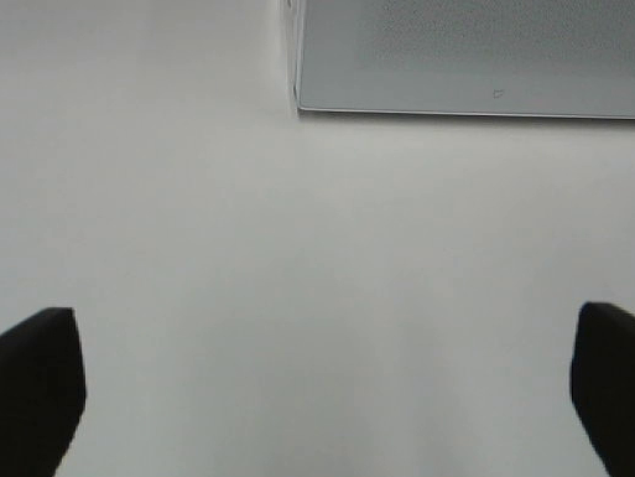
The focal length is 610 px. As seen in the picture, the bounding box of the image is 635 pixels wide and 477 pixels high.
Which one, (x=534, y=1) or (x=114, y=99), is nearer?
(x=534, y=1)

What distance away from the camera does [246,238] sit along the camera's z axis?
17.71 inches

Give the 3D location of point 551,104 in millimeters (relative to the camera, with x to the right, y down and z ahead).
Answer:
(201, -115, 517)

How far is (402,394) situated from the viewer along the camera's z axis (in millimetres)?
385

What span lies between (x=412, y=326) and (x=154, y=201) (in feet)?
0.698

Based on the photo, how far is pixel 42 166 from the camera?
0.479 meters

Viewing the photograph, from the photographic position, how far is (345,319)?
16.34 inches

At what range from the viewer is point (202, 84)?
0.550m

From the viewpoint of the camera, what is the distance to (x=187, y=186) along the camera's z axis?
0.476m

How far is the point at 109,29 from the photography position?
591 millimetres

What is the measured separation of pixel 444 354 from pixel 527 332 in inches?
2.41

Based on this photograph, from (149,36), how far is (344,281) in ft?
1.084

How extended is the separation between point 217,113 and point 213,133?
0.082ft

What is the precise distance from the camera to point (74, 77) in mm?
545

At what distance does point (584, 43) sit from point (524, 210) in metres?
0.138

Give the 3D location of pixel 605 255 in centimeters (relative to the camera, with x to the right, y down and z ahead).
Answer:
(21.6, 1.3, 45.9)

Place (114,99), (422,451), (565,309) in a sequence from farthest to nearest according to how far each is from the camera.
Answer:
1. (114,99)
2. (565,309)
3. (422,451)

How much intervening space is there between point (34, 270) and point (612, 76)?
46.6cm

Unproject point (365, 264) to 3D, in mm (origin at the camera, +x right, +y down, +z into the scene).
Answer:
(35, 19, 442)

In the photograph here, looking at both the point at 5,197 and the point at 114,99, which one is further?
the point at 114,99

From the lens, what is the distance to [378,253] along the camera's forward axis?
1.471ft

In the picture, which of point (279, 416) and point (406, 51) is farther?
point (406, 51)

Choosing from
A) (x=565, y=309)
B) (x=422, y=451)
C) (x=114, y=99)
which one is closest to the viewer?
(x=422, y=451)
